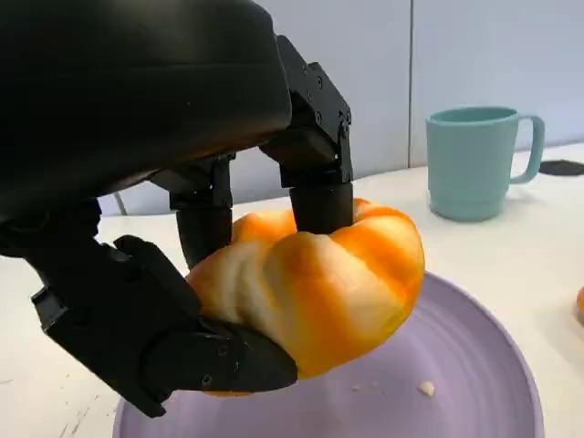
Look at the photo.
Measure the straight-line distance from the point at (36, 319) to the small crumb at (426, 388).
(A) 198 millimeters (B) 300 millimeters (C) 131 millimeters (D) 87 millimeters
B
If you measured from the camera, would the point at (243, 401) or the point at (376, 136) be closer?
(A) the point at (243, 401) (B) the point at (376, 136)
A
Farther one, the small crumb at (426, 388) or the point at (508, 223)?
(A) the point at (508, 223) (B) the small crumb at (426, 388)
A
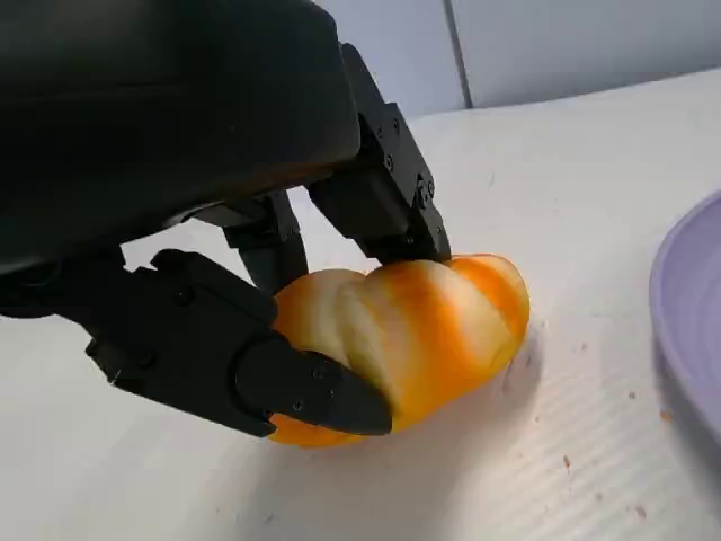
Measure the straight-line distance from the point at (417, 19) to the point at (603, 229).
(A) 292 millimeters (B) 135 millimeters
A
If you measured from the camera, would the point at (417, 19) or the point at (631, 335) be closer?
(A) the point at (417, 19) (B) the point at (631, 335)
B
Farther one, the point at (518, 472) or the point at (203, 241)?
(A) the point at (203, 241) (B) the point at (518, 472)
A
